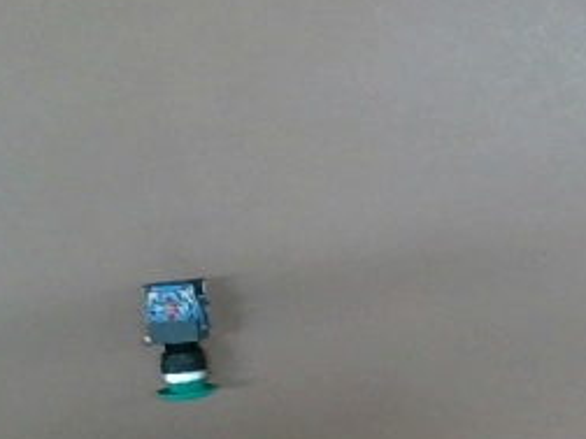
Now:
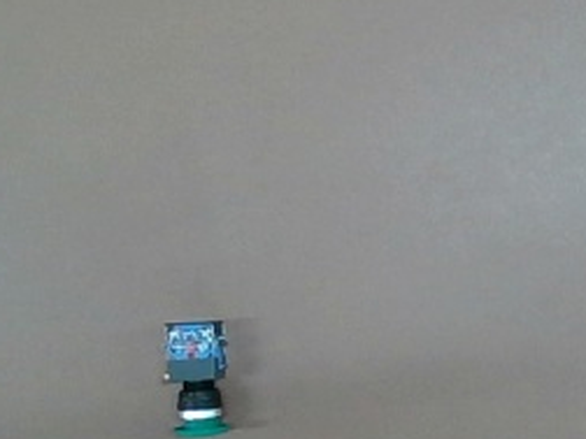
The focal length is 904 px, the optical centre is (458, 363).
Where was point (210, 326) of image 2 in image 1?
[190, 286]
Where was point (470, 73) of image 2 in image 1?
[453, 9]
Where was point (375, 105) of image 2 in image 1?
[353, 47]
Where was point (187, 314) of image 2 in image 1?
[165, 274]
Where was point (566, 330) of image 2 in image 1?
[558, 281]
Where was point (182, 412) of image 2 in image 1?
[165, 375]
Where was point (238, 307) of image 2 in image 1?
[218, 264]
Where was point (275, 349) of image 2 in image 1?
[258, 307]
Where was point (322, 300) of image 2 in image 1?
[304, 255]
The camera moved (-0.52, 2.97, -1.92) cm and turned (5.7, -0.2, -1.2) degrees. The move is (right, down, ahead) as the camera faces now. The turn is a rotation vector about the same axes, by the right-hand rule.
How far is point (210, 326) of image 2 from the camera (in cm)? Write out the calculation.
In image 1: (190, 286)
Lens distortion: small
Without the rotation = (190, 286) rotated by (-5.7, 0.2, 1.2) degrees = (195, 371)
Shift in y = 371 - 326 = 45 px
Pixels from centre = 371 - 363 = 8 px
Depth = (focal length · move down - pixels from centre · move ahead) / shift = (904 · 2.97 - 8 · (-1.92)) / 45 = (2684.88 - (-15.36)) / 45 = 2700.24 / 45 = 60.0 cm
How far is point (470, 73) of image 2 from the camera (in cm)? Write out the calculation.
In image 1: (453, 9)
Lens distortion: small
Without the rotation = (453, 9) rotated by (-5.7, 0.2, 1.2) degrees = (463, 109)
Shift in y = 109 - 73 = 36 px
Pixels from centre = 109 - 363 = -254 px
Depth = (focal length · move down - pixels from centre · move ahead) / shift = (904 · 2.97 - (-254) · (-1.92)) / 36 = (2684.88 - 487.68) / 36 = 2197.2 / 36 = 61.0 cm
